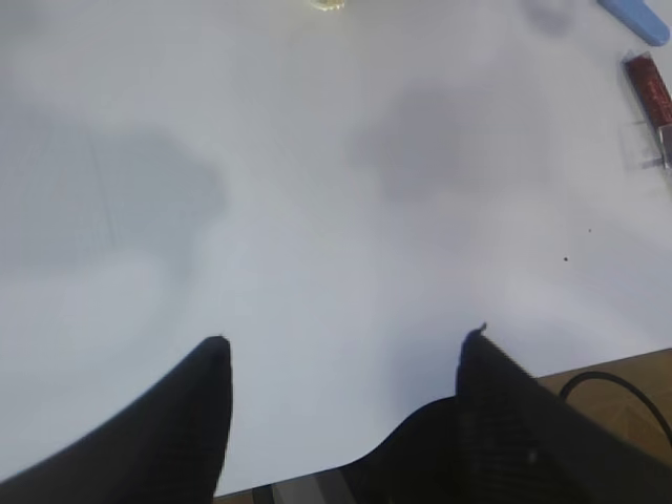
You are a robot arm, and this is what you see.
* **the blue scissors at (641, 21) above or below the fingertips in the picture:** above
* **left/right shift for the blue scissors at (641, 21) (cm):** 19 to the right
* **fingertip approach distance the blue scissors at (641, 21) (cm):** 25
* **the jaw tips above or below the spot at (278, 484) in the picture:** above
